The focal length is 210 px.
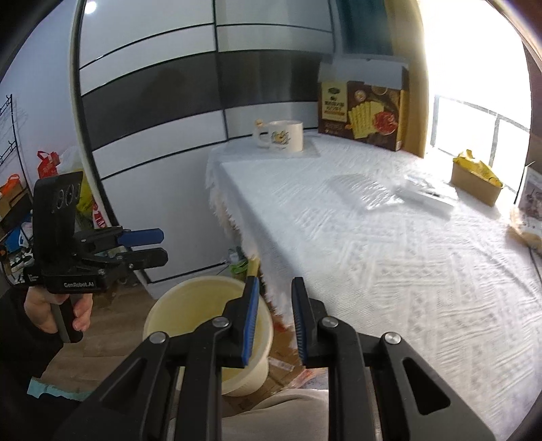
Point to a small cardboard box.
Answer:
(474,185)

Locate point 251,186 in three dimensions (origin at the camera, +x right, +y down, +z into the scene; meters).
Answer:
(-0.040, -0.075, 0.378)

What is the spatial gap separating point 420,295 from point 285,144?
1.563ft

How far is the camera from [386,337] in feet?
0.21

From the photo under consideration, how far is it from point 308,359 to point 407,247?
0.705 ft

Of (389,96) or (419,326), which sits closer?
(419,326)

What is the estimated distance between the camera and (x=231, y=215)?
492 millimetres

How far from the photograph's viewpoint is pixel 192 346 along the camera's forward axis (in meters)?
0.06

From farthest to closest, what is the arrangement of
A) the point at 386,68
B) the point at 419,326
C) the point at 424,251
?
the point at 386,68, the point at 424,251, the point at 419,326

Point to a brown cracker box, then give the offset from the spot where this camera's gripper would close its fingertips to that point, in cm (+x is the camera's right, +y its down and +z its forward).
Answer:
[364, 113], offset (30.7, -42.1, 44.9)

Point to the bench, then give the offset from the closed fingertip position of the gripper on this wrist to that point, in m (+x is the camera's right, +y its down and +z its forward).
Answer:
[389, 265], offset (0.124, 0.004, 0.068)

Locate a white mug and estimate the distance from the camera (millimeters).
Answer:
(283, 135), 510 millimeters

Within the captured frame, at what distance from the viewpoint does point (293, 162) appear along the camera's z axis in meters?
0.47

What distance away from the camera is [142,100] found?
1.730 ft

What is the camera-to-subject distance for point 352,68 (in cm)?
58.8

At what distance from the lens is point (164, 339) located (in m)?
0.06

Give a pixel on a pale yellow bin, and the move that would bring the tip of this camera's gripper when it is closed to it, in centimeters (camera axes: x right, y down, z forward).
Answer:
(190, 295), offset (-16.9, 10.0, 25.0)

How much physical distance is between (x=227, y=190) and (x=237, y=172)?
0.167 feet

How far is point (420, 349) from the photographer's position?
114 millimetres

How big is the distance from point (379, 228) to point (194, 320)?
405 millimetres

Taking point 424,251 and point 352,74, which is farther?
point 352,74

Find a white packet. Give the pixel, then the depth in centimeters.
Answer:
(428, 196), 29.0 centimeters

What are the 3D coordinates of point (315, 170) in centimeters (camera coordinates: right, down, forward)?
(8.9, -12.1, 42.7)
